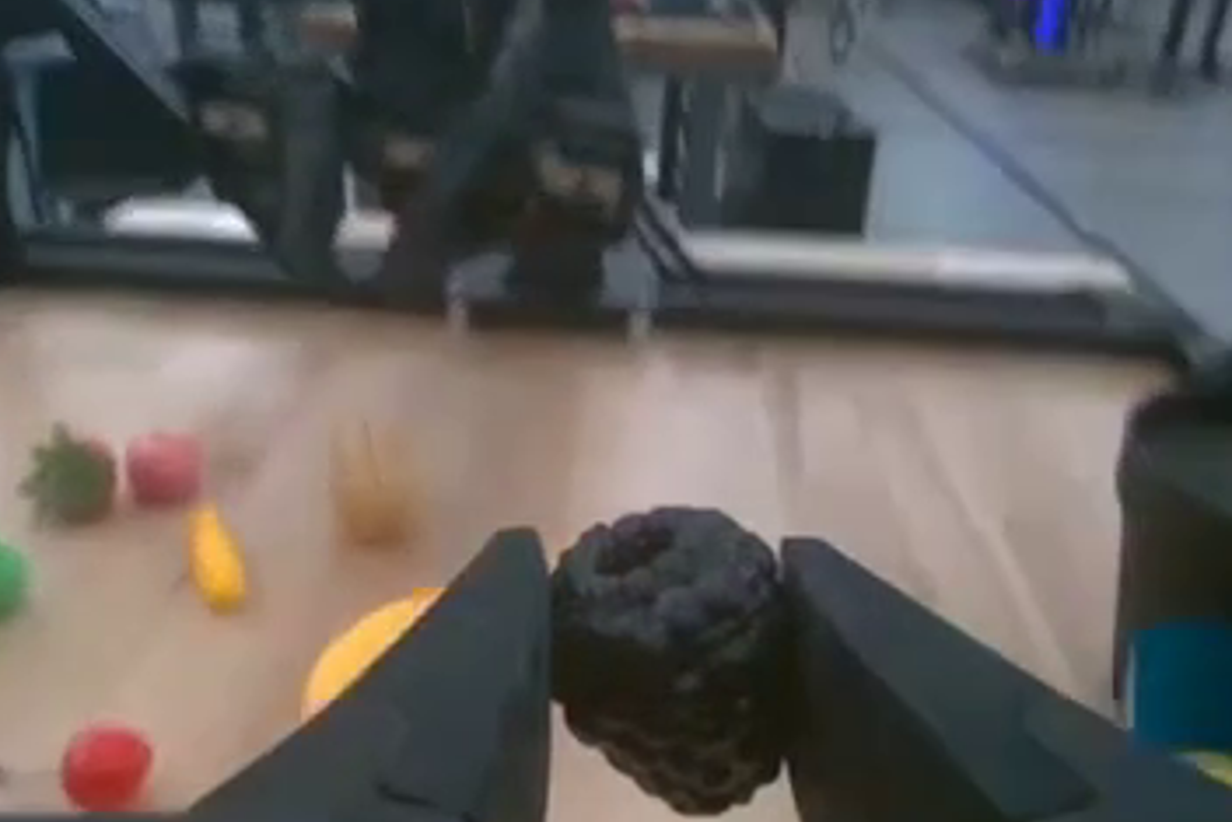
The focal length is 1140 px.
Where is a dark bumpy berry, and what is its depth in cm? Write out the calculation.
Position in the image: (666, 655)
Opposite edges: (665, 801), (677, 507)
Apparent size = sqrt((677 - 665)^2 + (801 - 507)^2) = 294 px
Real size ≈ 2.6 cm
Depth = focal length * real size / apparent size = 1140 * 2.6 / 294 = 10.1 cm
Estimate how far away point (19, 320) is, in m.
0.682
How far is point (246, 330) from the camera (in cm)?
67.6
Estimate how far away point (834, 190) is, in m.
2.489
